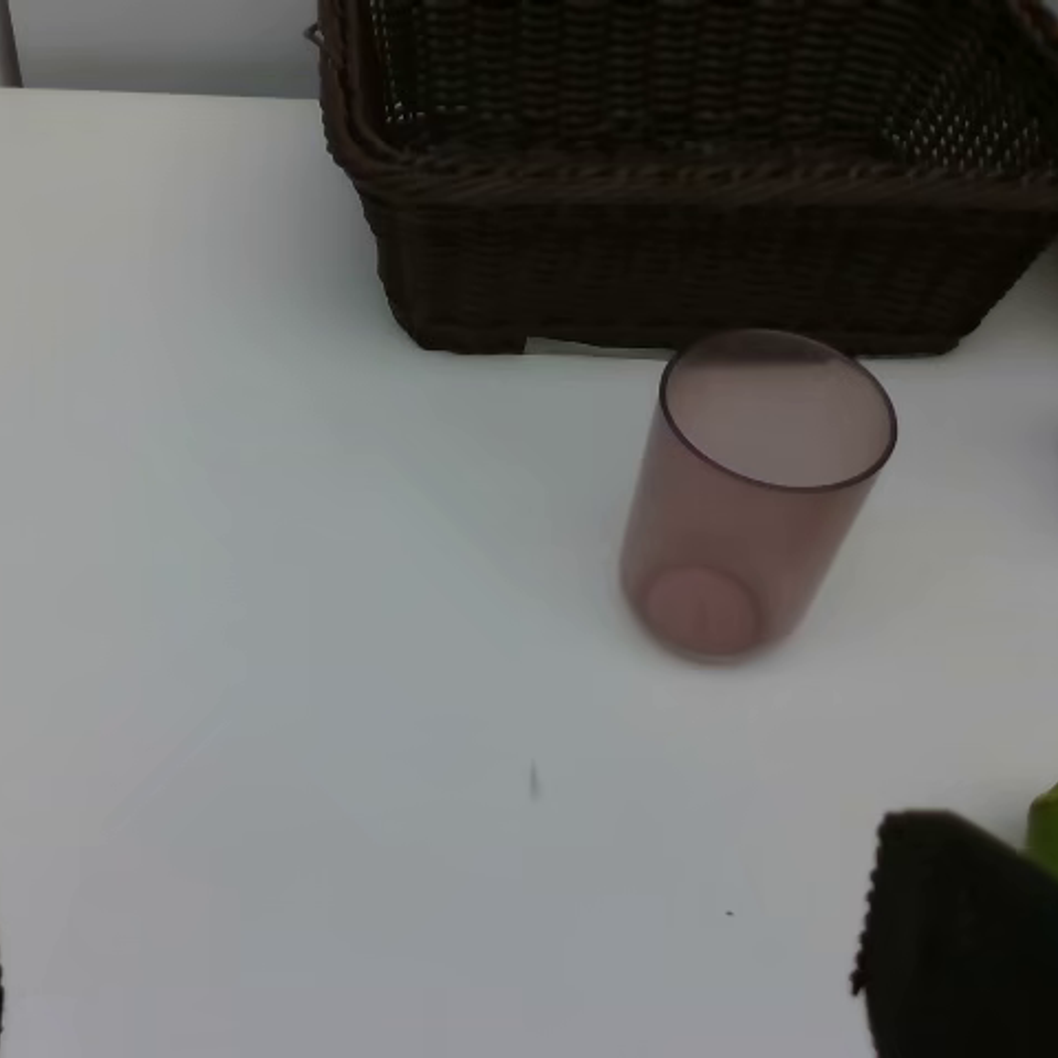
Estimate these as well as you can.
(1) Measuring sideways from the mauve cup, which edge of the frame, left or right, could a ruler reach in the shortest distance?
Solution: right
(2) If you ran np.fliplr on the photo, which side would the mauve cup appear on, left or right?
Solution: left
